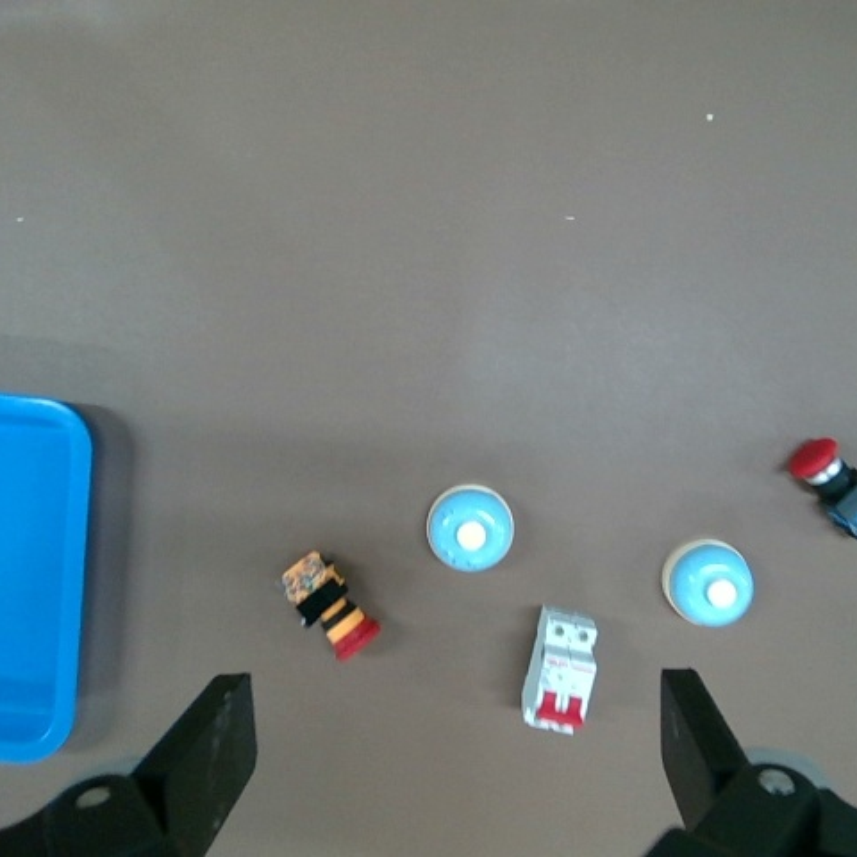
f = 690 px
In the pointing direction, the distance still to close between the jaws and the white breaker at <563, 668> is 285 mm.
The left/right displacement of the white breaker at <563, 668> relative to the tool tip is 54 mm to the right.
